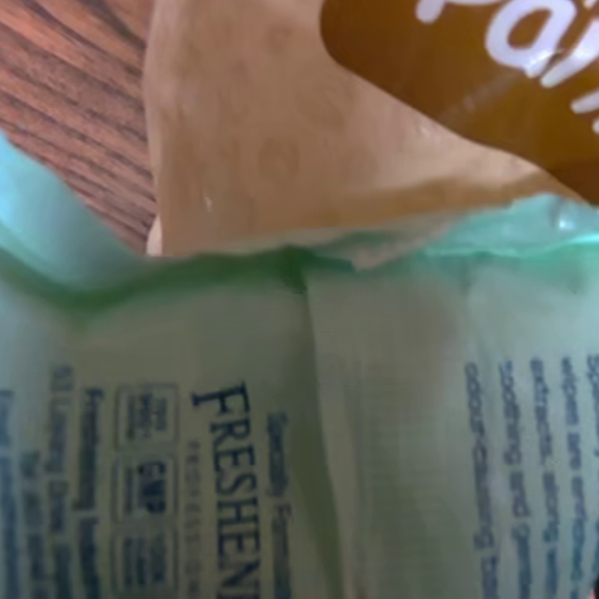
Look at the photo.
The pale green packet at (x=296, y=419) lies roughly 4.1 cm from the fingertips.
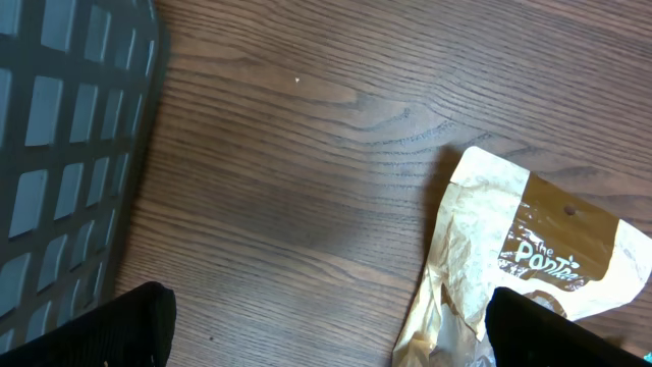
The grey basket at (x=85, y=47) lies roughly 13.9 cm from the fingertips.
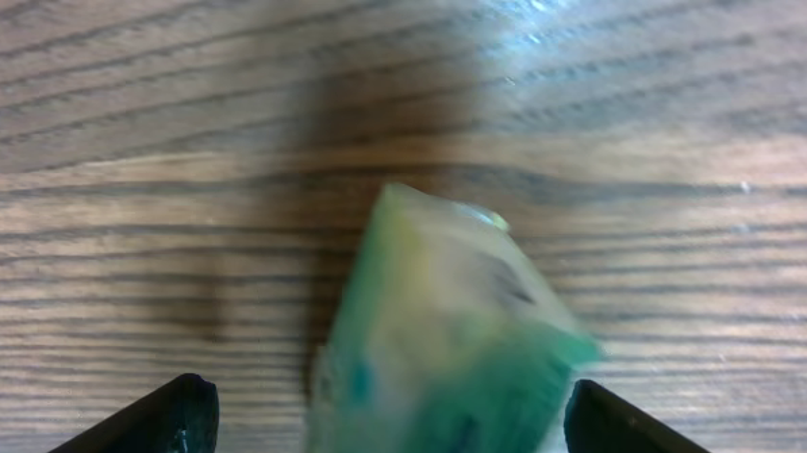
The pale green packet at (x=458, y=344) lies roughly 5.3 cm from the fingertips.
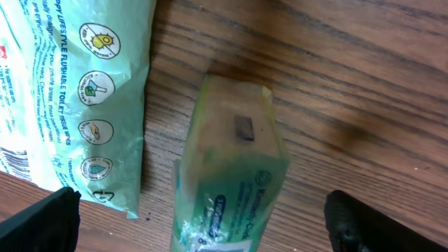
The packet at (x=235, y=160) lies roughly 4.2 cm from the fingertips.
